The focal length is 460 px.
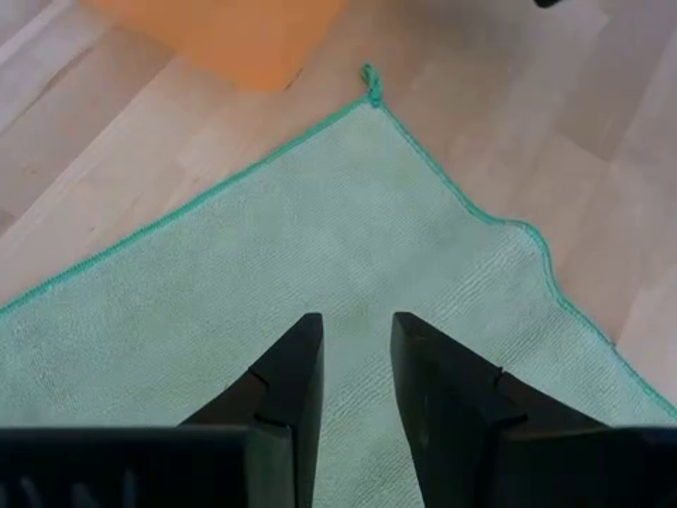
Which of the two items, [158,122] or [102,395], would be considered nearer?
[102,395]

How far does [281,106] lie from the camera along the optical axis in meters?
0.30

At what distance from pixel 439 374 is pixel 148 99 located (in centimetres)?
27.7

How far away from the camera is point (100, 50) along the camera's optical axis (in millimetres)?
291

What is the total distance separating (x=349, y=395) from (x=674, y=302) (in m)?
0.21

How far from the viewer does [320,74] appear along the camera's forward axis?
12.12 inches

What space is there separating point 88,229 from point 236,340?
0.11 metres

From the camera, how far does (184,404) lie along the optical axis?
0.23m

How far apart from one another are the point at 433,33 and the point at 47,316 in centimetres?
31.1

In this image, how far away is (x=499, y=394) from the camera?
6.8cm

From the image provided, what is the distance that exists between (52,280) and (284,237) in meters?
0.13

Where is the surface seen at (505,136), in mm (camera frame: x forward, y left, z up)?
(312, -111, 78)

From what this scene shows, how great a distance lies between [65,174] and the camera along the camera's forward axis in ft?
0.85

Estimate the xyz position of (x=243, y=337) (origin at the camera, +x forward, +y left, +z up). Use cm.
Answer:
(24.4, 5.2, -4.5)

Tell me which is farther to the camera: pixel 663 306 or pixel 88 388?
pixel 663 306

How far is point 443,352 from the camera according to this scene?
3.28 inches

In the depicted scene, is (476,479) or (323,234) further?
(323,234)

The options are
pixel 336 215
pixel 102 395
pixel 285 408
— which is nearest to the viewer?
pixel 285 408

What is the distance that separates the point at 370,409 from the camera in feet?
0.79

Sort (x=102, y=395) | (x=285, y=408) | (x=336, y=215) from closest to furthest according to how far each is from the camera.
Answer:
1. (x=285, y=408)
2. (x=102, y=395)
3. (x=336, y=215)

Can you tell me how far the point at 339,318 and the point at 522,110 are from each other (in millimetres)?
194

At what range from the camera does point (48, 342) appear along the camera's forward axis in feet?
0.75

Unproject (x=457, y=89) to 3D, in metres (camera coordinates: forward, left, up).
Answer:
(0.319, -0.081, 0.112)
